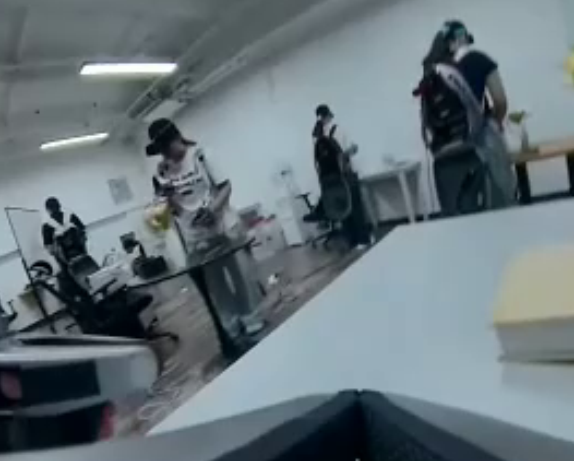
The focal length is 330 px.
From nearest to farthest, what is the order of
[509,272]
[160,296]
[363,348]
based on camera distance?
[509,272] → [363,348] → [160,296]

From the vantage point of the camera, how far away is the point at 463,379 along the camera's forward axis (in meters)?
0.267

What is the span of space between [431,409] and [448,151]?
5.524ft

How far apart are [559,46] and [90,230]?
7.268 m

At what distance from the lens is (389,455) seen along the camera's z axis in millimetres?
80

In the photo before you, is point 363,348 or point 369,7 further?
point 369,7

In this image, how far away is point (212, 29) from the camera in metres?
3.874

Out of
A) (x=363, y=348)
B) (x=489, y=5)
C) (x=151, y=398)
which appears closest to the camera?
(x=363, y=348)

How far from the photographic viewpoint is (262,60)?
4713 millimetres

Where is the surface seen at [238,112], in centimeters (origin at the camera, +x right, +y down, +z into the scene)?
(-81.8, -190.4, 527.9)

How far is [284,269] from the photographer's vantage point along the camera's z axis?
3786 mm

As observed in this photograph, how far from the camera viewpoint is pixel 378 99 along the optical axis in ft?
12.365

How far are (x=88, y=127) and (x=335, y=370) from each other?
694.9 centimetres

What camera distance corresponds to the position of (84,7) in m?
3.363

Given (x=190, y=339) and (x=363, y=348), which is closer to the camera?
(x=363, y=348)

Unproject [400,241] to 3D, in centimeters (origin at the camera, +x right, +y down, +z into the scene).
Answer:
(28.2, 2.8, 78.8)

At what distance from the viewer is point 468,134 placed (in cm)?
142.8

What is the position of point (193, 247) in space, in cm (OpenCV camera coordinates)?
(-60.4, 11.1, 214.1)

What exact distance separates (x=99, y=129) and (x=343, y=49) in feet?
15.576

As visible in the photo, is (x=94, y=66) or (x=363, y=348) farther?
(x=94, y=66)

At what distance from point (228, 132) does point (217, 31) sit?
6.068 feet

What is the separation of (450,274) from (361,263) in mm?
247

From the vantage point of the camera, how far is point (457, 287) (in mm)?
447
